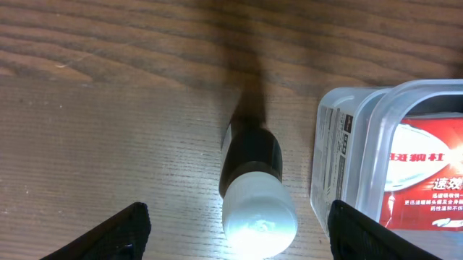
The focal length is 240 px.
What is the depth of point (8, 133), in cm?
19.3
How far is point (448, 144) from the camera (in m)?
0.157
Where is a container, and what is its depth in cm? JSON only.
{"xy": [360, 115], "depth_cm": 12.3}
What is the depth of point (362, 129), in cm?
11.9
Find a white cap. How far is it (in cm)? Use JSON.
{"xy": [259, 219], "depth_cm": 8.7}
